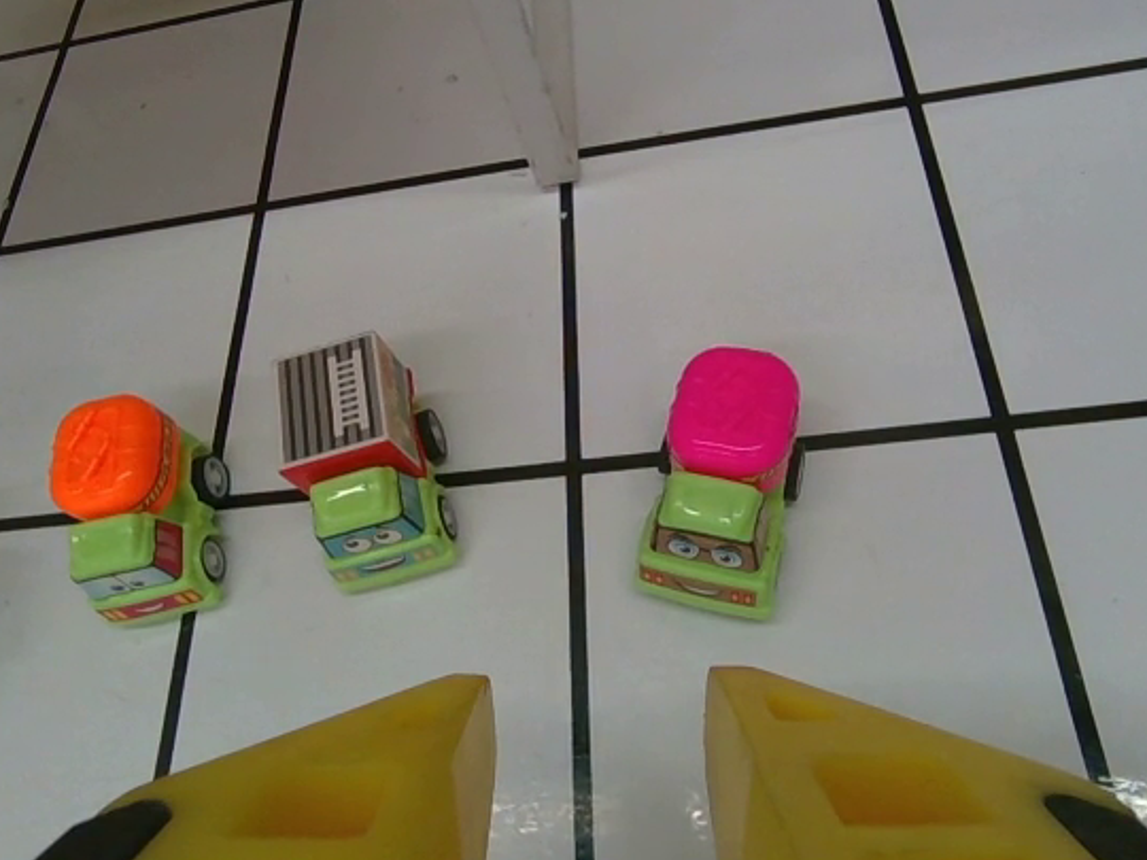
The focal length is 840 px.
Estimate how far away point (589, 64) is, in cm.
26.5
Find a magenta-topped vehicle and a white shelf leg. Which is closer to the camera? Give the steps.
Magenta-topped vehicle: at (725, 474), depth ≈ 16.7 cm
White shelf leg: at (527, 39), depth ≈ 19.8 cm
Comparison: 16.7 < 19.8
Closer to the camera: magenta-topped vehicle
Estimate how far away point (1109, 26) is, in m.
0.232
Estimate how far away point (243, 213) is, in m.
0.268
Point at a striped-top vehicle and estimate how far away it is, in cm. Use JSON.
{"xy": [357, 453], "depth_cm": 18.0}
